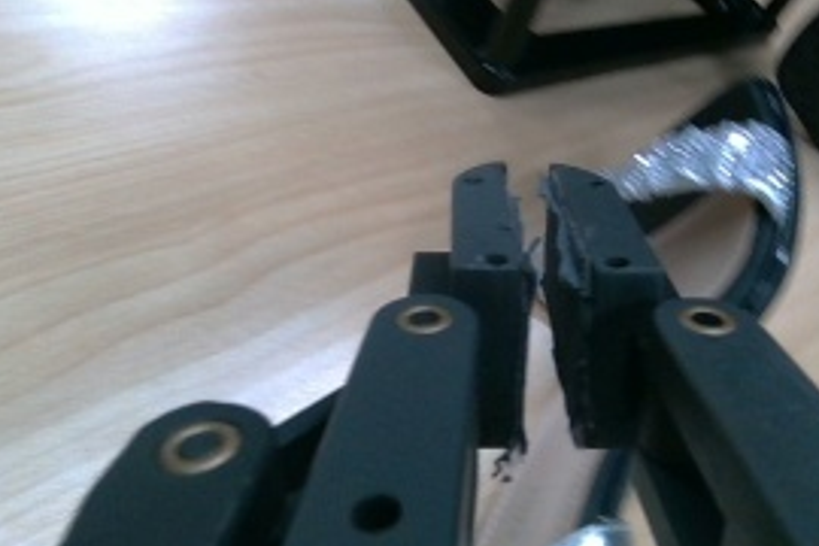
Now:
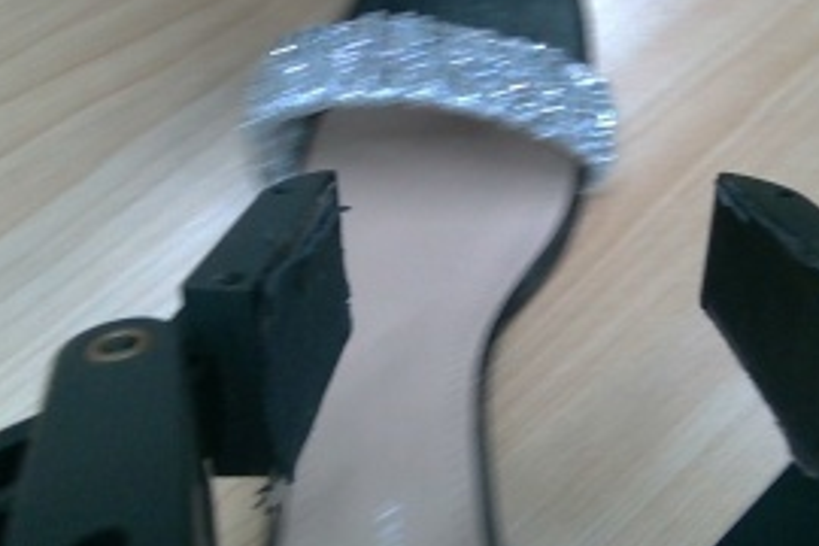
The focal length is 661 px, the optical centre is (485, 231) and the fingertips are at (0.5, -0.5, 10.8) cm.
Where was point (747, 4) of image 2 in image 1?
[809, 260]
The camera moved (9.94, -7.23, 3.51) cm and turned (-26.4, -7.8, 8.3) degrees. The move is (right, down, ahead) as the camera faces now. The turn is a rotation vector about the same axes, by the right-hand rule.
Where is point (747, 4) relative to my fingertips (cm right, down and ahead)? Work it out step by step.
Same point in image 1: (809, 260)
Lens distortion: small
Without the rotation = (809, 260) rotated by (26.4, 7.8, -8.3) degrees = (954, -142)
Shift in x = 954 - 747 = 207 px
Pixels from centre = 954 - 485 = 469 px
Depth = (focal length * move right - pixels from centre * move ahead) / shift = (661 * 9.94 - 469 * 3.51) / 207 = (6570.34 - 1646.19) / 207 = 4924.15 / 207 = 23.8 cm
Right of the camera = (x - centre x) * depth / focal length = (747 - 485) * 23.8 / 661 = 9.4 cm
Down from the camera = (y - centre y) * depth / focal length = (4 - 231) * 23.8 / 661 = -8.2 cm
Offset = (right, down, depth) - fingertips = (9.4, -8.2, 23.8) - (0.5, -0.5, 10.8) = (8.9, -7.7, 13.0) cm
Would closing now pinch that exact spot? no
